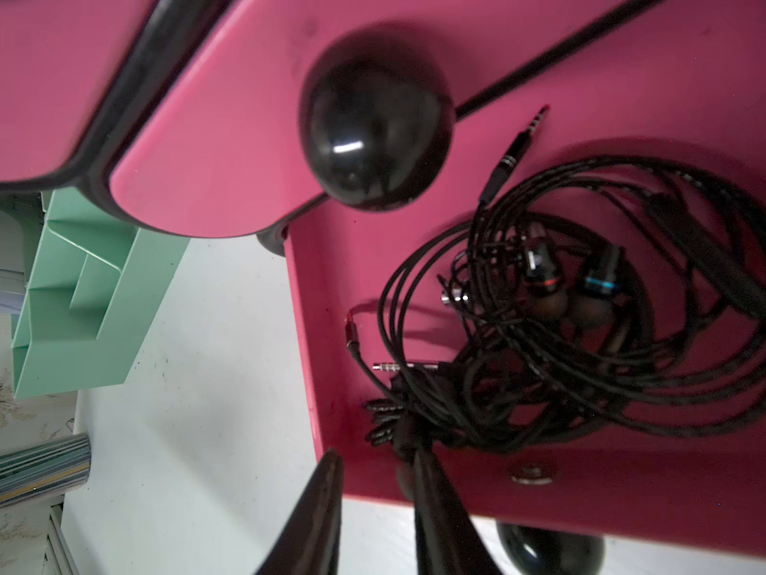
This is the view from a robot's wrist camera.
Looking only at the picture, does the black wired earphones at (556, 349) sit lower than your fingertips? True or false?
false

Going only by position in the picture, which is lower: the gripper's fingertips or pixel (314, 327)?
the gripper's fingertips

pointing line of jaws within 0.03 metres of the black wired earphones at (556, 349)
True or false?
false

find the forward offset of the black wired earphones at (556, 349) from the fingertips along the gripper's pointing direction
2 centimetres

